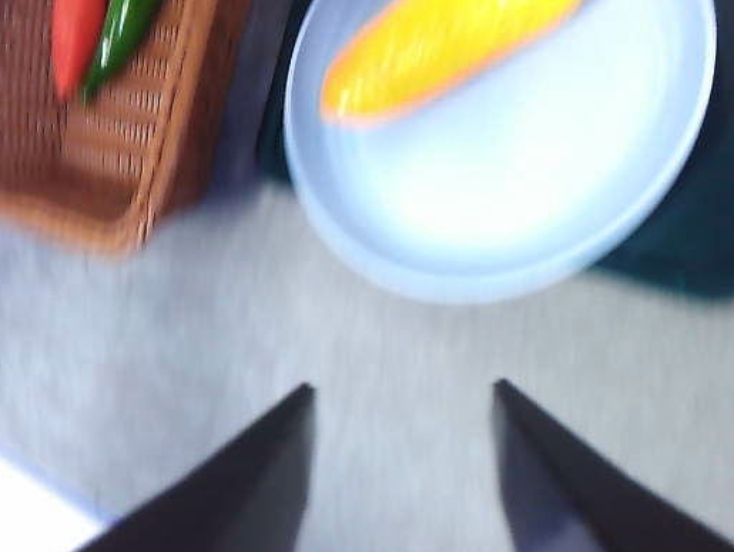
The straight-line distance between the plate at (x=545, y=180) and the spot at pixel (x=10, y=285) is 39.5 cm.
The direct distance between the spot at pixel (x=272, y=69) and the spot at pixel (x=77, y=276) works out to 19.8 cm.
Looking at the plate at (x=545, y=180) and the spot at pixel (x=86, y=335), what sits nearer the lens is the plate at (x=545, y=180).
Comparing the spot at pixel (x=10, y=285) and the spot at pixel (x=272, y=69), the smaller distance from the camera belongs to the spot at pixel (x=272, y=69).
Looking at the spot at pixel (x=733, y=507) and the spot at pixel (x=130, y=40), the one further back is the spot at pixel (x=130, y=40).
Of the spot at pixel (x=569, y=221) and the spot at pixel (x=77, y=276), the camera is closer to the spot at pixel (x=569, y=221).
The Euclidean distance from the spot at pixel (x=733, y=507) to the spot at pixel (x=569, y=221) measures 12.8 cm.
